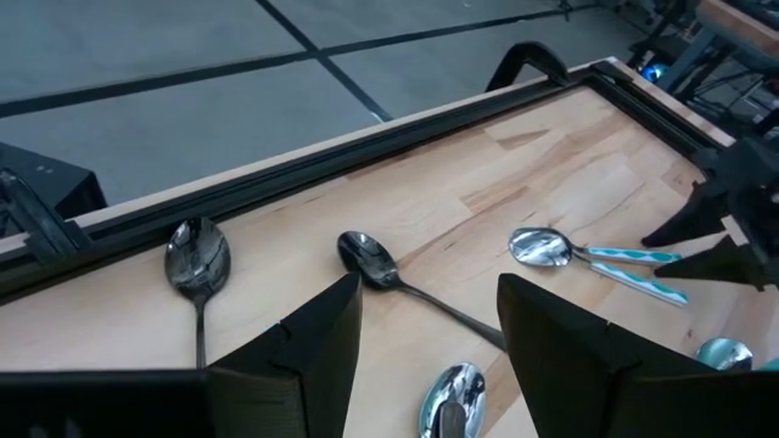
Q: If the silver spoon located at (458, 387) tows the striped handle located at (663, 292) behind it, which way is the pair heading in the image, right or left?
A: left
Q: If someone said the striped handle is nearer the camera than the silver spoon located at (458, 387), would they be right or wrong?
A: wrong
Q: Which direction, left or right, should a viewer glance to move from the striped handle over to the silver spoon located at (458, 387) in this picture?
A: left
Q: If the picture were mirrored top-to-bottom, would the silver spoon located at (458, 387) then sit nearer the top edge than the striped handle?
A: yes
